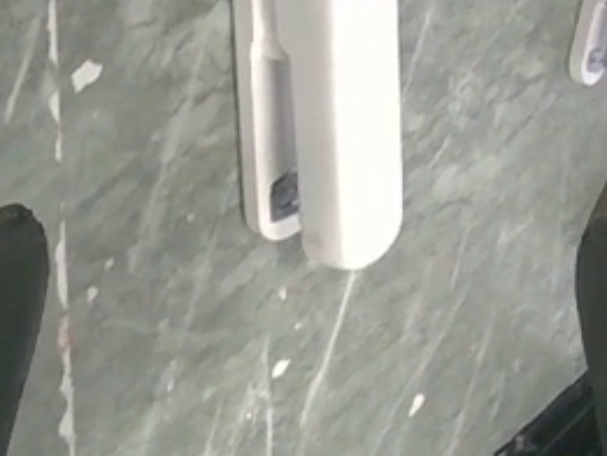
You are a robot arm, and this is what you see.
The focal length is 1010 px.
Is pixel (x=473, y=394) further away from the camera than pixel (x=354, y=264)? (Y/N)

Y.

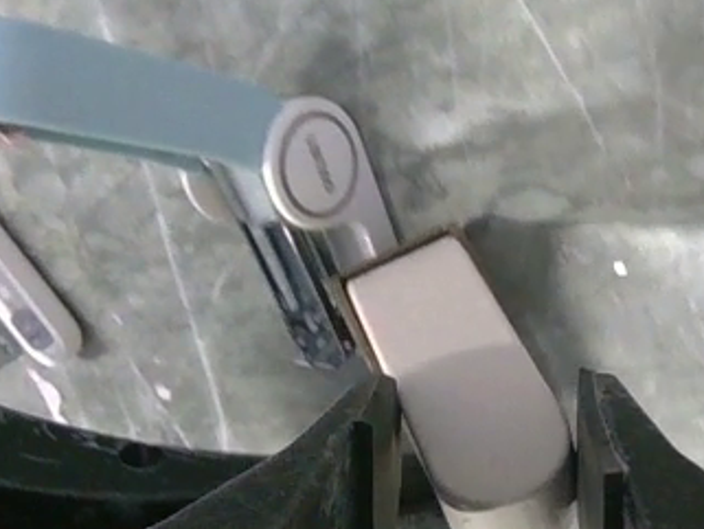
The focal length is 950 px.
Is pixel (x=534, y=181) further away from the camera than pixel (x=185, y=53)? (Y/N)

N.

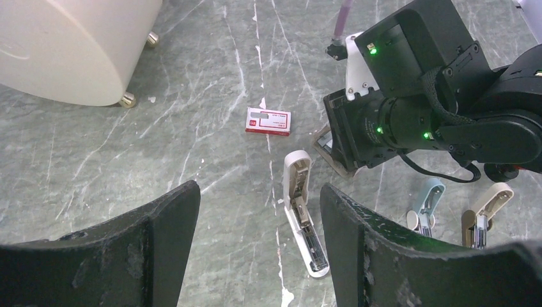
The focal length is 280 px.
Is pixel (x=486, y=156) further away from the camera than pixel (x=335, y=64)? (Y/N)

N.

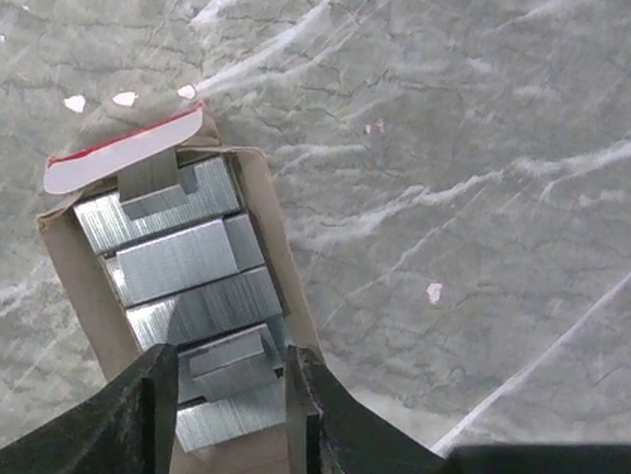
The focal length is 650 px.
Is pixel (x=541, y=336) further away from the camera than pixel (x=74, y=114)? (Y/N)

Y.

